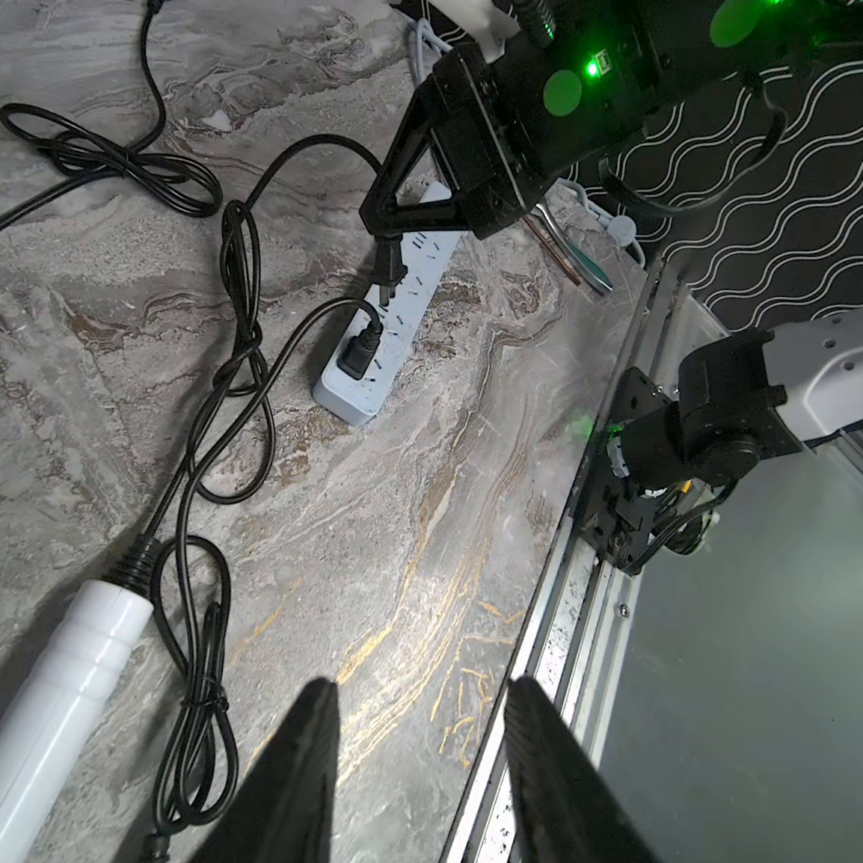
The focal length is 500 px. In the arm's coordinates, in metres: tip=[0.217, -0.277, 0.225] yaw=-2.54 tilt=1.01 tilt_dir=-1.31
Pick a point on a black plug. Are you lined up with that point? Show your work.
Black plug: pixel (359, 353)
Where the gripper would land if it went straight down: (237, 693)
Offset right in the picture ~ 0.040 m
Offset up in the picture ~ 0.185 m
Picture right, in the arm's axes = (cos(yaw), sin(yaw)) = (cos(-2.54), sin(-2.54)) = (-0.824, -0.566)
Picture up, in the arm's axes = (-sin(yaw), cos(yaw)) = (0.566, -0.824)
Move = offset right * picture right + offset up * picture up = 0.040 * (-0.824, -0.566) + 0.185 * (0.566, -0.824) = (0.072, -0.175) m
Target = tip + move = (0.217, -0.277) + (0.072, -0.175) = (0.289, -0.452) m
Length of the move = sqrt(0.072**2 + (-0.175)**2) = 0.189 m
Lined up (within 0.02 m)? 0.189 >= 0.02, so no
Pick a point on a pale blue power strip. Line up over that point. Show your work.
Pale blue power strip: pixel (349, 397)
Where the gripper would land if it went straight down: (237, 693)
Offset right in the picture ~ 0.039 m
Offset up in the picture ~ 0.161 m
Picture right, in the arm's axes = (cos(yaw), sin(yaw)) = (cos(-2.54), sin(-2.54)) = (-0.824, -0.566)
Picture up, in the arm's axes = (-sin(yaw), cos(yaw)) = (0.566, -0.824)
Move = offset right * picture right + offset up * picture up = 0.039 * (-0.824, -0.566) + 0.161 * (0.566, -0.824) = (0.059, -0.155) m
Target = tip + move = (0.217, -0.277) + (0.059, -0.155) = (0.276, -0.432) m
Length of the move = sqrt(0.059**2 + (-0.155)**2) = 0.166 m
Already lined up (within 0.02 m)? 0.166 >= 0.02, so no
